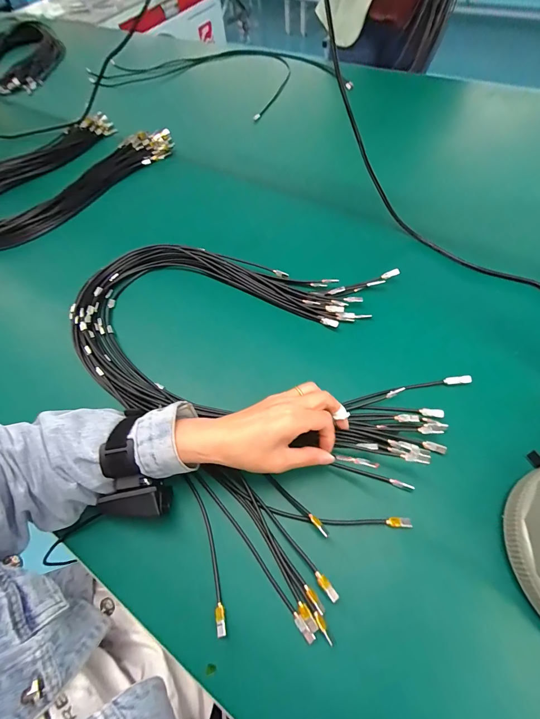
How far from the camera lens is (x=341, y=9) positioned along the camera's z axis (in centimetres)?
106.3

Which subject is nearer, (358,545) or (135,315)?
(358,545)

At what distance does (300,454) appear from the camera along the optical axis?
0.301 m

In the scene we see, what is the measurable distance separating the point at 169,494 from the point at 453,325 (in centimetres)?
42.9

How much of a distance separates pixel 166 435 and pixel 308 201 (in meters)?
0.998

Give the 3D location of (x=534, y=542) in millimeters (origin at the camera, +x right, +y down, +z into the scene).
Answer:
(227, 157, 272)

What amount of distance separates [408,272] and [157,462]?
1.357 ft

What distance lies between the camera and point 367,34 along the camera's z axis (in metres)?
1.048

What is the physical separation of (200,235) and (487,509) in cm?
101.9

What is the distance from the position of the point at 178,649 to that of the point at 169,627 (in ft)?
0.060

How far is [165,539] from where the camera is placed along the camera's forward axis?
33.5 cm

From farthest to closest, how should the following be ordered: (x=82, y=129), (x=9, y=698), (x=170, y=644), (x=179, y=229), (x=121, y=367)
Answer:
(x=179, y=229) → (x=82, y=129) → (x=121, y=367) → (x=170, y=644) → (x=9, y=698)

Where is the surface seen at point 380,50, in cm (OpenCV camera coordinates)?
(36.7, -103.0, 105.6)

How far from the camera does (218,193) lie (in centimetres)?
90.1

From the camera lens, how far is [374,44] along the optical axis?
1057mm

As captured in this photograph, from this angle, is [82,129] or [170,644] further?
[82,129]

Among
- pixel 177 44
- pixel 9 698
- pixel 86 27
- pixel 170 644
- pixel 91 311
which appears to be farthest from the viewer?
pixel 86 27

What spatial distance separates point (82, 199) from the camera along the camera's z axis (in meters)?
0.643

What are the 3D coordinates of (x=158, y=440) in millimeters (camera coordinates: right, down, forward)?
(-103, 75, 295)

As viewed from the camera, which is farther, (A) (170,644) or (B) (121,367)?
(B) (121,367)

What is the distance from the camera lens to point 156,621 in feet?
0.979

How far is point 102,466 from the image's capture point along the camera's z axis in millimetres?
300

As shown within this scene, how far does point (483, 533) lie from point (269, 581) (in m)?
0.207
